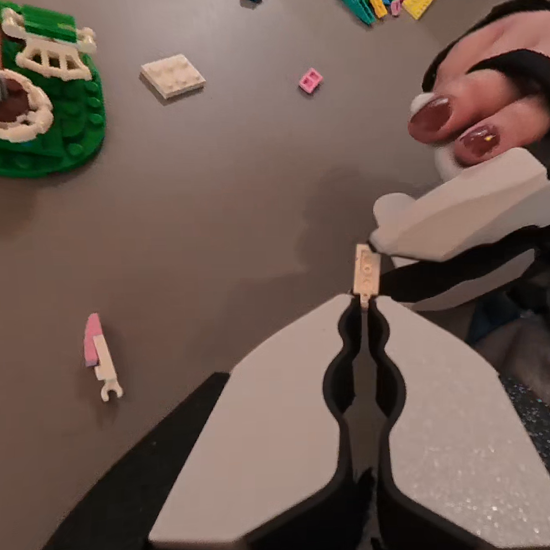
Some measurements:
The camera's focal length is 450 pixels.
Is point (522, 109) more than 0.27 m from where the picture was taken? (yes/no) no
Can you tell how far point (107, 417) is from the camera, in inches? 6.4 in
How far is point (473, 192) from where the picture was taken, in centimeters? 12.8 cm
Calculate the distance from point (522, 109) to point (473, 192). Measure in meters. 0.039 m
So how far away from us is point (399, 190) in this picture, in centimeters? 26.9 cm
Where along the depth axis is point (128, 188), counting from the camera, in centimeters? 20.5 cm
